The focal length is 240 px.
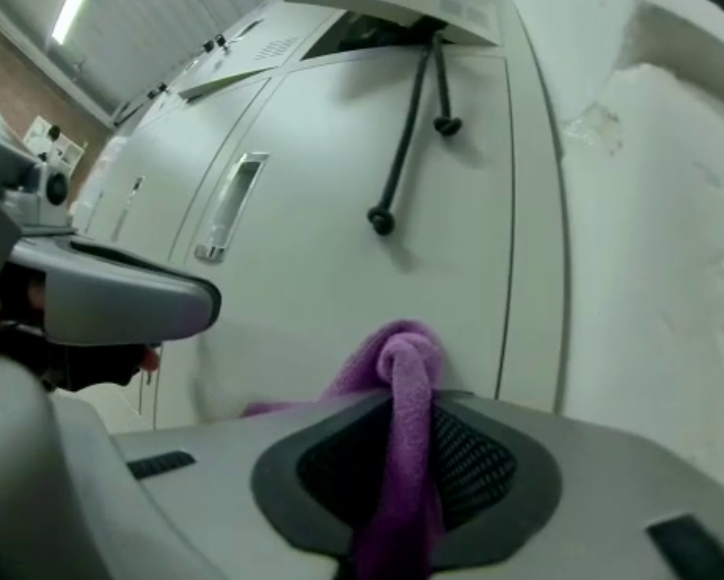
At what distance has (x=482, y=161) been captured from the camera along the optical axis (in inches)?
5.09

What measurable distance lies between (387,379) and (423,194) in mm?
110

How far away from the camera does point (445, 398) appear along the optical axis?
0.090 meters

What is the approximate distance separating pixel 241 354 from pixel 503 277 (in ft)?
0.565

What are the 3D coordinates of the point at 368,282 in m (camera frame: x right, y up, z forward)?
(0.003, 0.004, 0.138)

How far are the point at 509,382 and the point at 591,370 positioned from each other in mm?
46

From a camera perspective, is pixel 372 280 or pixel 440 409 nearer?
pixel 440 409

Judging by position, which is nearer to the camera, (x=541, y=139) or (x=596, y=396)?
(x=596, y=396)

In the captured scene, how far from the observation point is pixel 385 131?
16.1cm

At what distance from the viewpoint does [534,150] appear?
0.387ft

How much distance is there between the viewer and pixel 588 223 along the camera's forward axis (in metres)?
0.096

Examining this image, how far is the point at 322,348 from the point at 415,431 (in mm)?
71

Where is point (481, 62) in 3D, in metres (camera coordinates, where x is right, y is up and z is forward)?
(0.105, 0.222, 0.151)

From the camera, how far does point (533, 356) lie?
0.099 metres

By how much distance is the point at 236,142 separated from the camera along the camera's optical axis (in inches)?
8.76

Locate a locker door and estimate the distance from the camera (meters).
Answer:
(316,187), 0.167 meters

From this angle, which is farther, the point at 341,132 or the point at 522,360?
the point at 341,132

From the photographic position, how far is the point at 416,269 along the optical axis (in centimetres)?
12.9
